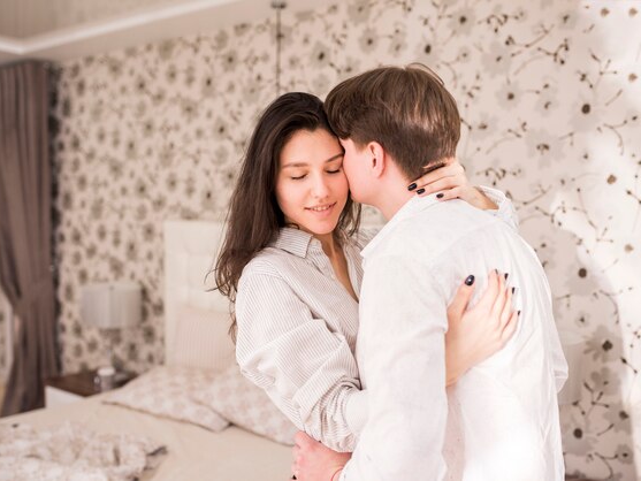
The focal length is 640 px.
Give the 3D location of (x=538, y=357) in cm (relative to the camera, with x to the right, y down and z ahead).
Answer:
(36, 19, 106)

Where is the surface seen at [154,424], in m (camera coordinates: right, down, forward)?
(-0.75, 0.83, 2.91)

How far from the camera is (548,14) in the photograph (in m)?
2.57

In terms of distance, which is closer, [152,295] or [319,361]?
[319,361]

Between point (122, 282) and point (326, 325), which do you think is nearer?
point (326, 325)

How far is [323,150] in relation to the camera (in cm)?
142

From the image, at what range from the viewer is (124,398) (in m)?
3.15

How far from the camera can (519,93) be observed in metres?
2.66

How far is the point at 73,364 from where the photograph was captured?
4.58 meters

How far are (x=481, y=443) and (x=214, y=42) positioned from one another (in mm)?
3142

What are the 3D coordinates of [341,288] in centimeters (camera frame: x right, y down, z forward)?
(5, 11, 149)

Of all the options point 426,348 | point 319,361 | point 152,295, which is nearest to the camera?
point 426,348

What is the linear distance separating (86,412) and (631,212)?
259 centimetres

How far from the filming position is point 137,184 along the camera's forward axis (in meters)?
4.14

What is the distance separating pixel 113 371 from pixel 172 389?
845 millimetres

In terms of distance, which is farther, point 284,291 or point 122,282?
point 122,282

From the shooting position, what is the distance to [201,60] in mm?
3751

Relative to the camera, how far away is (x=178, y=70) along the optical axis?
387 cm

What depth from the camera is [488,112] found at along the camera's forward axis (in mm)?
2751

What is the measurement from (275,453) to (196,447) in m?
0.34

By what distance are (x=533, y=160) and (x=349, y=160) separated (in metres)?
1.61

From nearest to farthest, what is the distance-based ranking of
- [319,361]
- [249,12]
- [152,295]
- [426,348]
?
[426,348]
[319,361]
[249,12]
[152,295]

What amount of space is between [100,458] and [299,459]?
1426 mm
